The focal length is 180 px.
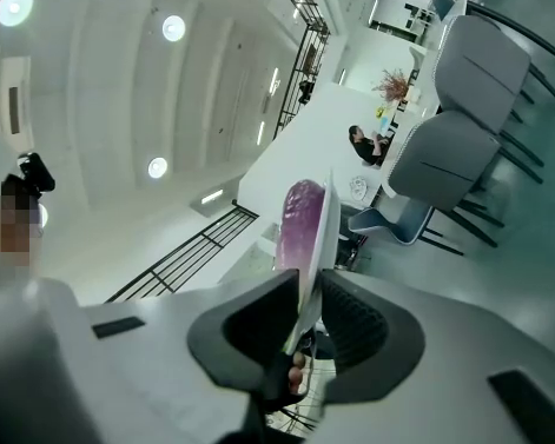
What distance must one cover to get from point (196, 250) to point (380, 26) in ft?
35.94

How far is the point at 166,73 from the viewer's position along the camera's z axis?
371.4 cm

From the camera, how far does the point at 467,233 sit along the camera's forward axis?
0.89 meters

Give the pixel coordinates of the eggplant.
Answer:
(298, 222)

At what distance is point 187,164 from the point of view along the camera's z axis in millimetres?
6437

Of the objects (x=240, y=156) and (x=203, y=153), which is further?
(x=240, y=156)

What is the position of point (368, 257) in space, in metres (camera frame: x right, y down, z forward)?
(1.644, 0.709, 3.057)

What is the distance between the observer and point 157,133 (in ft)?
15.45

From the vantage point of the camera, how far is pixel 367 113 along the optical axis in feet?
9.60

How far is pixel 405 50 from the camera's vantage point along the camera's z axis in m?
3.13

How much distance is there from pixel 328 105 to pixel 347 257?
3548 millimetres

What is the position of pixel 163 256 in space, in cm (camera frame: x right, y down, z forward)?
(-270.5, 87.3, 407.4)

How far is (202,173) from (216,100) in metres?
2.90

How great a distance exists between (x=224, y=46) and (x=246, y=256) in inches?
266.47

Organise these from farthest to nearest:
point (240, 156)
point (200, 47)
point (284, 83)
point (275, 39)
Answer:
point (240, 156)
point (284, 83)
point (275, 39)
point (200, 47)

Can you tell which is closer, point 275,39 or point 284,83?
point 275,39

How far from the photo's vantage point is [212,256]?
4435 mm

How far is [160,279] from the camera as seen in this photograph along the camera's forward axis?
3.60 meters
